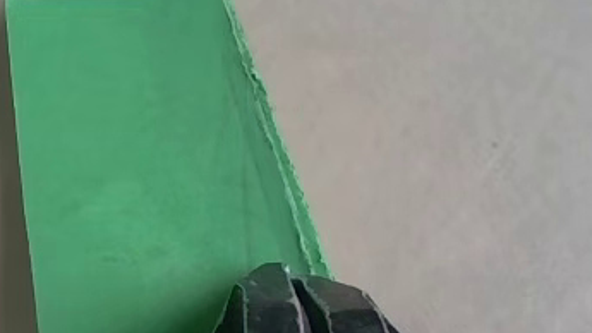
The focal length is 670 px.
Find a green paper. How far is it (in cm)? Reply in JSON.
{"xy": [163, 193], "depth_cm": 11.5}
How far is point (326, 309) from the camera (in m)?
0.086
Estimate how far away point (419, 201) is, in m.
0.111
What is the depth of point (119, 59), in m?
0.128
